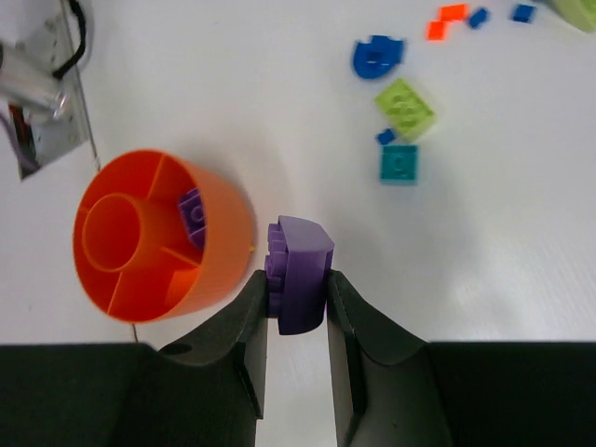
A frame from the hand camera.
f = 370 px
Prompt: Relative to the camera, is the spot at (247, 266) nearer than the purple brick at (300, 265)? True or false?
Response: false

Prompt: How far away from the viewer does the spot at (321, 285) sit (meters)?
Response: approximately 0.135 m

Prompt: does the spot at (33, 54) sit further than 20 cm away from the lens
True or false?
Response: true

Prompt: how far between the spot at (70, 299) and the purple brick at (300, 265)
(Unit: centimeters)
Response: approximately 43.0 cm

